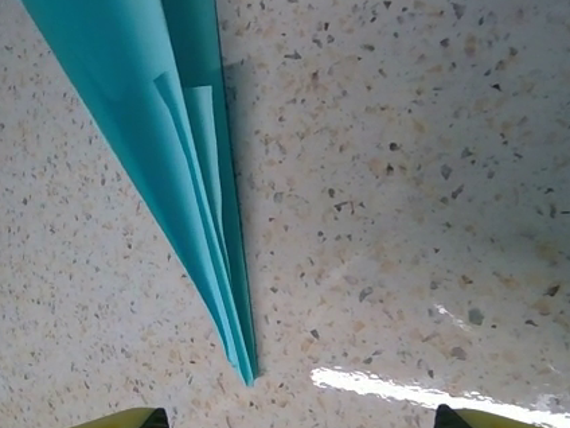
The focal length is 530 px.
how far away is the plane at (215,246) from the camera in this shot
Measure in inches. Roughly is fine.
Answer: 6 in
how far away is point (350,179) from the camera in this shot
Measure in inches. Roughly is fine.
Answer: 5 in
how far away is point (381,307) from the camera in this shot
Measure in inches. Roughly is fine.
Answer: 5 in
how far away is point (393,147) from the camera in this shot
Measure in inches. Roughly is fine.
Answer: 5 in
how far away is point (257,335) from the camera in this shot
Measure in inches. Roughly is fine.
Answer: 6 in
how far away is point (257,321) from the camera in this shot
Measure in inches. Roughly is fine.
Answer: 6 in
